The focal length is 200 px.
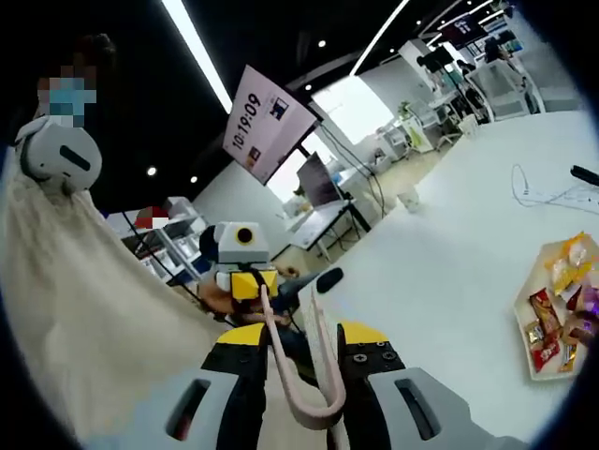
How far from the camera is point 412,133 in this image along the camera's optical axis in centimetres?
309.0

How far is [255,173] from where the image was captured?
104.9 centimetres

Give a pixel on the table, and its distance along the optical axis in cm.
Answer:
[440,281], 30.3 cm

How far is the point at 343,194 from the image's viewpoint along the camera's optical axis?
3.101ft

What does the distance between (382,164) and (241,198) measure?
3389 millimetres

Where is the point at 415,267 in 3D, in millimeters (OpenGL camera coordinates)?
(252, -80, -390)

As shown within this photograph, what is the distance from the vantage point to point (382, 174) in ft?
13.62

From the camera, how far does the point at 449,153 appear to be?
672mm

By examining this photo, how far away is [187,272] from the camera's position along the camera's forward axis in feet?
6.06

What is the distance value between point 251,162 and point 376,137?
4.17 m

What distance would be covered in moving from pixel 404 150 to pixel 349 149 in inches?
54.71

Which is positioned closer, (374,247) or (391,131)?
(374,247)

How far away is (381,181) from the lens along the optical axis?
3.86 m

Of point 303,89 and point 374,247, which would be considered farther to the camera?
point 303,89

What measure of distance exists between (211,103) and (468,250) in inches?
140.19

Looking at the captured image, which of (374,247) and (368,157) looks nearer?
(374,247)

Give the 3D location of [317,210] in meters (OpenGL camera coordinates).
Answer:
(0.081, 0.117, -1.073)

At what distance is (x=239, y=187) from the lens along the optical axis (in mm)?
4416
